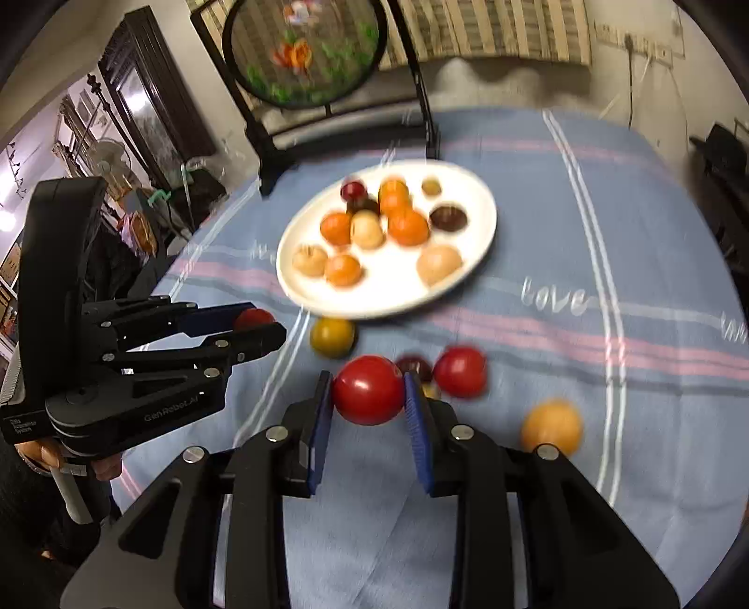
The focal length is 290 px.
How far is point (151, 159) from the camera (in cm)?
125.8
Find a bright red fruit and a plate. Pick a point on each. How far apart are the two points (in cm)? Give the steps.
Bright red fruit: pixel (369, 390), depth ≈ 10.9 cm
Plate: pixel (482, 234), depth ≈ 25.9 cm
Difference in the image plane ≈ 14.9 cm
Depth difference = 25.9 - 10.9 = 15.0 cm
Total distance = √(difference in the image plane² + depth difference²) = √(14.9² + 15.0²) = 21.1 cm
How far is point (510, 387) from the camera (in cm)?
19.5
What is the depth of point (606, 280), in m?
0.205
